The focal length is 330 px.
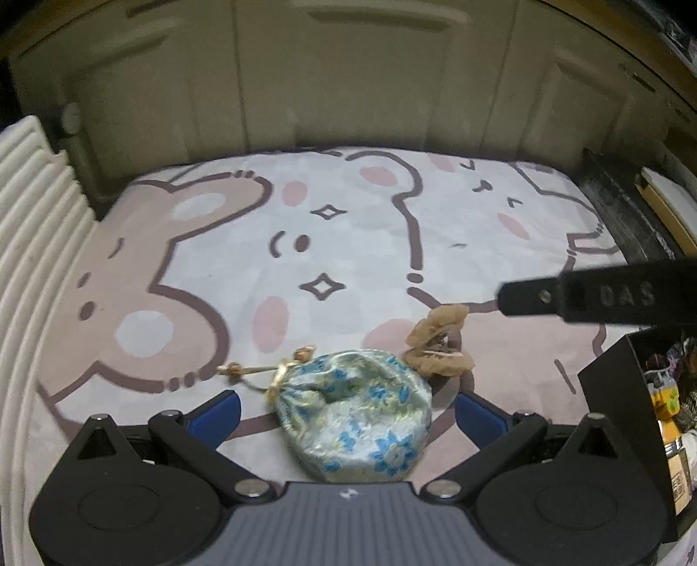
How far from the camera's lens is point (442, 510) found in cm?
5.1

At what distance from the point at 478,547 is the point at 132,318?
0.303 m

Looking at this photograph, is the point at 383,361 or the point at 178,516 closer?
the point at 178,516

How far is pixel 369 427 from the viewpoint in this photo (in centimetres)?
17.8

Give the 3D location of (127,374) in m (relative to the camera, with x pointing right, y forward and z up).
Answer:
(-0.181, 0.212, -0.053)

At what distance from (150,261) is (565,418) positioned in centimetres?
42.6

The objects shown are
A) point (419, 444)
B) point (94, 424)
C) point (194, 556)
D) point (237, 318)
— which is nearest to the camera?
point (194, 556)

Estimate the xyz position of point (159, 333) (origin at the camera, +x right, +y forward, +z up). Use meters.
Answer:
(-0.162, 0.238, -0.021)

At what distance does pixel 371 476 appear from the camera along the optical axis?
6.53 inches

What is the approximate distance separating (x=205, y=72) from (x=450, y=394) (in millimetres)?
444

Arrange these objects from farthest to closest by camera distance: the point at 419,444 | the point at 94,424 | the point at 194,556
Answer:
the point at 419,444
the point at 94,424
the point at 194,556

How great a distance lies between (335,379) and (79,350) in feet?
0.808

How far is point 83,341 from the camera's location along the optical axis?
225 millimetres

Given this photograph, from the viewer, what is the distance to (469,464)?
0.067 metres

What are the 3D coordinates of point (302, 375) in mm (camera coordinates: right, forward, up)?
(-29, 188, -40)

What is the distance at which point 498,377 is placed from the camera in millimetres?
241

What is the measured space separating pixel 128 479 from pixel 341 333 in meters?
0.203

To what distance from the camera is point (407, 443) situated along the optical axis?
0.582 ft

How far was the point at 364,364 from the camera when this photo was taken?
197 mm

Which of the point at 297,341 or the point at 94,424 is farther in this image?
the point at 297,341

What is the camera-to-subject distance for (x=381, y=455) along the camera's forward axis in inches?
6.68
